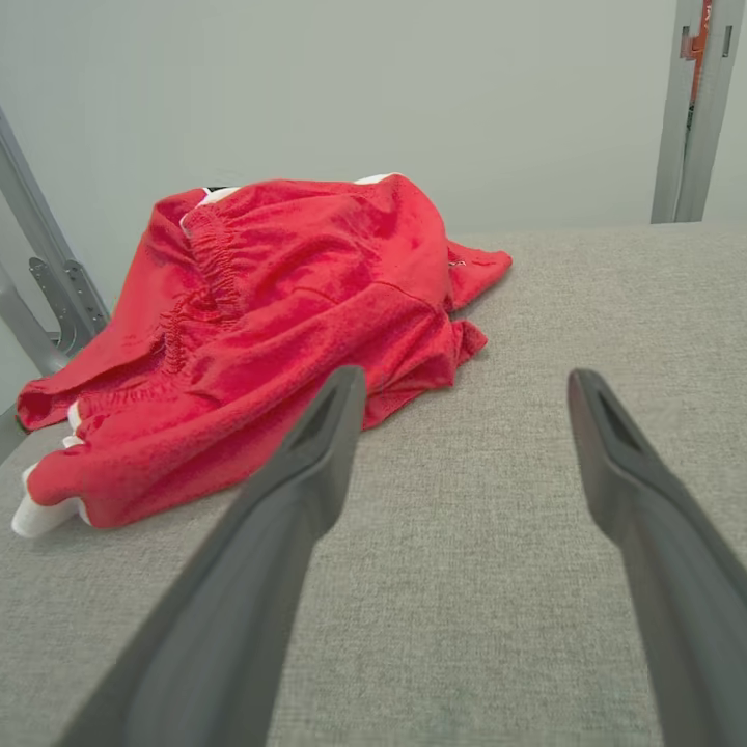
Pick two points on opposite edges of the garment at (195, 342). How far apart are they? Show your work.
Physical span ≈ 31.3 cm
Opposite edges: (18, 416), (448, 239)
Apparent span = √((448 − 18)² + (416 − 239)²) = 465 px
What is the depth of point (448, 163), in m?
0.729
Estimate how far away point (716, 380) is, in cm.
25.8
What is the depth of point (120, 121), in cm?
74.1
